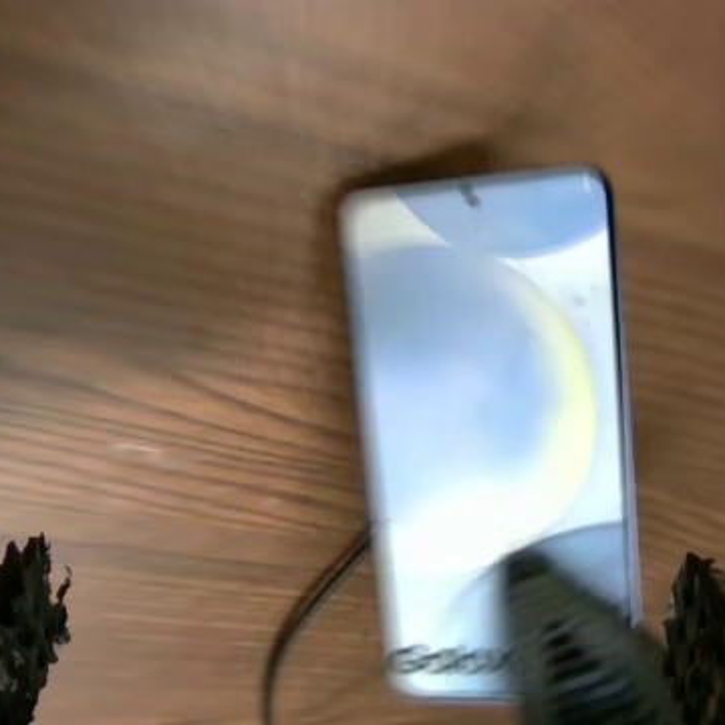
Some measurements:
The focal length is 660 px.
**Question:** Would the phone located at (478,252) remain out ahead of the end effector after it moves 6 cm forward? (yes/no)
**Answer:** Yes

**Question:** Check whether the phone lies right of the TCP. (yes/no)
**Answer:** Yes

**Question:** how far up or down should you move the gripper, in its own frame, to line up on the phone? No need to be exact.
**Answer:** 2 cm up

